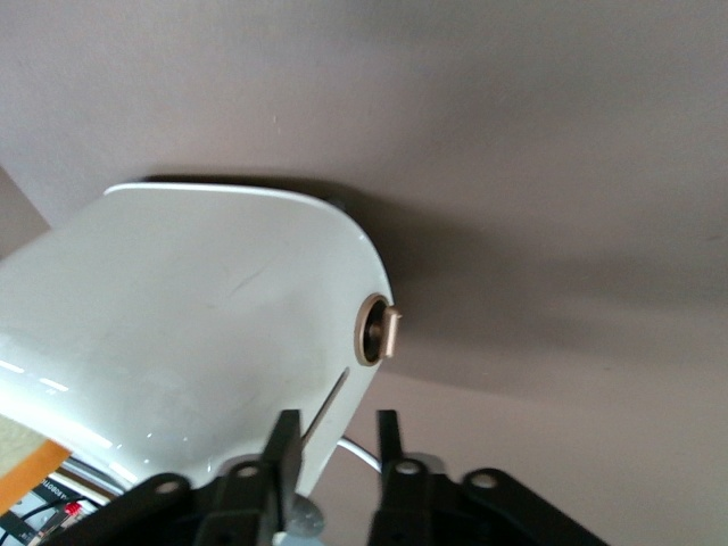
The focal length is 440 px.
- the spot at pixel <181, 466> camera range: 144 millimetres
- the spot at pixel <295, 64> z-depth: 204 millimetres
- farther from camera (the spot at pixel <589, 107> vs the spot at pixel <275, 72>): the spot at pixel <275, 72>
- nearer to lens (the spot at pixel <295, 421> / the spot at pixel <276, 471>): the spot at pixel <276, 471>
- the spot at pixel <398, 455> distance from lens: 117 millimetres
